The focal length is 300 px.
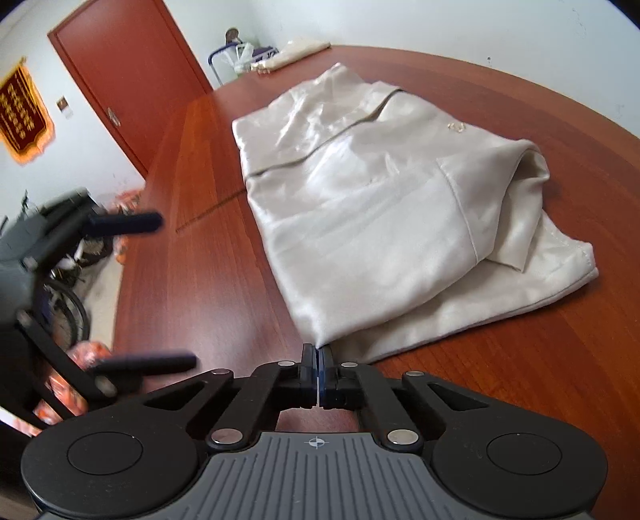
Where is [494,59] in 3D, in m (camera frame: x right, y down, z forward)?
(0.305, -0.387, 0.353)

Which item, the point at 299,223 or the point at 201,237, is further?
the point at 201,237

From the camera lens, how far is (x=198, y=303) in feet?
0.818

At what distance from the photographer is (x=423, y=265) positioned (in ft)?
0.558

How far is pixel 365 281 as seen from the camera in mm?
166

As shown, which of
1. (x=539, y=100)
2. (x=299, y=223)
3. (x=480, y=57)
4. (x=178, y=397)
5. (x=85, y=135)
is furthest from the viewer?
(x=85, y=135)

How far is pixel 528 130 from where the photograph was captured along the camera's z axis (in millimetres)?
234

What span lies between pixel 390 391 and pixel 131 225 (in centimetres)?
20.2

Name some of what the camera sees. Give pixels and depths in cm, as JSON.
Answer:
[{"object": "red-brown door", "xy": [132, 80], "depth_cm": 146.4}]

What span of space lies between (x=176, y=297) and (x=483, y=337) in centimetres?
25.8

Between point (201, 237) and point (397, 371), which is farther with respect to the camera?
point (201, 237)

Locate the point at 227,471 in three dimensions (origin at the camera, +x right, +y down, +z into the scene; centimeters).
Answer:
(-1.7, 3.5, 4.5)

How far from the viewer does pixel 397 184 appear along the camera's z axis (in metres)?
0.199

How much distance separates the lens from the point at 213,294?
0.822 ft

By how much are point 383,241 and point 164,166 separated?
0.550m

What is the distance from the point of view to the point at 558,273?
14.2 cm

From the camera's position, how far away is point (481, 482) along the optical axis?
0.041 m

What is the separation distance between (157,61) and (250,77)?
141.2 centimetres
